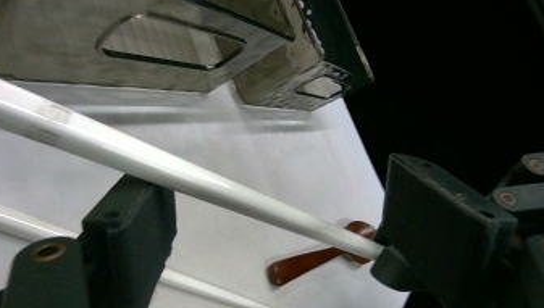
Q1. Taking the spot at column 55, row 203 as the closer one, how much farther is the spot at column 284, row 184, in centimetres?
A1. Depth difference is 15.7 cm.

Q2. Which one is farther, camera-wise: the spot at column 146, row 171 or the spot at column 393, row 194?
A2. The spot at column 393, row 194, it's more distant.

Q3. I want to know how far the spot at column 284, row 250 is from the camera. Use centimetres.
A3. It's 26.2 cm away.

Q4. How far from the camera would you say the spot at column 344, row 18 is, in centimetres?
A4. That's 38.6 cm.

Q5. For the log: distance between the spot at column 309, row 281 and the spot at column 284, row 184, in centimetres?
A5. ~7.9 cm

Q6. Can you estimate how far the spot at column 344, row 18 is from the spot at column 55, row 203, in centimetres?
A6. Roughly 34.3 cm.

